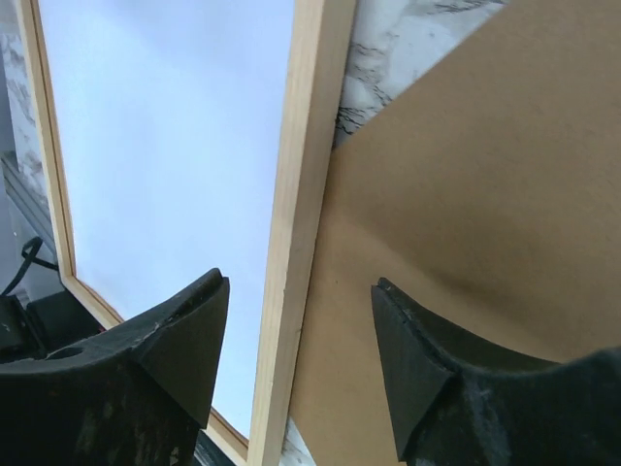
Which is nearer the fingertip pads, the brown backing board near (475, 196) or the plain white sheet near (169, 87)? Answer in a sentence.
The brown backing board is nearest.

